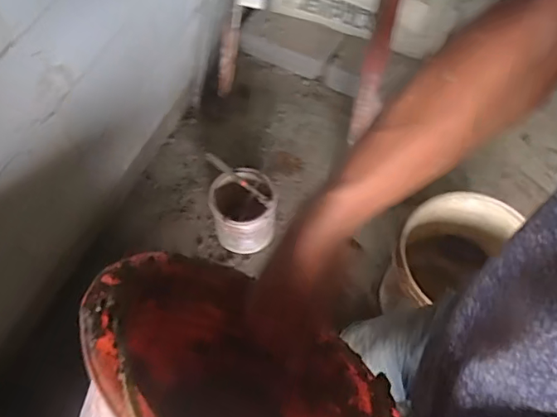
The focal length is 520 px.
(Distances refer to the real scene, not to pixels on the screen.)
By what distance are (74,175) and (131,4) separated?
1.671ft

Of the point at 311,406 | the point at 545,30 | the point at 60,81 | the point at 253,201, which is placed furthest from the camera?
the point at 253,201

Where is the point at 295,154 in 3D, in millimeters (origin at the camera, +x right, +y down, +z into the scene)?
(54, -177, 1694)

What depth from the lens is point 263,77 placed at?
5.946 ft

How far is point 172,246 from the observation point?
1.61 metres

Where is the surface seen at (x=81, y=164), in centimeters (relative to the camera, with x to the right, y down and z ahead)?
(-57.6, -13.0, 148.0)

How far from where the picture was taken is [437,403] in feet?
1.22

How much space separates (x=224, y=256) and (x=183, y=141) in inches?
16.70

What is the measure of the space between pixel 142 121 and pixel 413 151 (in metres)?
1.34

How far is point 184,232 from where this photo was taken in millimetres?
1589

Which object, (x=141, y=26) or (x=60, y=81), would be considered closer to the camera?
(x=60, y=81)

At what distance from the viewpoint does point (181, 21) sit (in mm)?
1538

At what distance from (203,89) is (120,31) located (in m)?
0.34

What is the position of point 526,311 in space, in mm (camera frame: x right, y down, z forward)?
(137, 57, 297)

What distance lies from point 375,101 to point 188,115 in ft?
2.71

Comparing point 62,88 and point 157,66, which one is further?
point 157,66

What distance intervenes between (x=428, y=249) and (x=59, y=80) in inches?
40.62

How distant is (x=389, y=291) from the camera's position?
1373mm

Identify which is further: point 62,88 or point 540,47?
point 62,88

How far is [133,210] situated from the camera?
5.260 ft

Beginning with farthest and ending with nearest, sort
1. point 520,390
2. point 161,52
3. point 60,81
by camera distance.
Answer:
point 161,52
point 60,81
point 520,390

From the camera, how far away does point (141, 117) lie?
159.8 centimetres

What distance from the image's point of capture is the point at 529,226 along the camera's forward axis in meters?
0.32
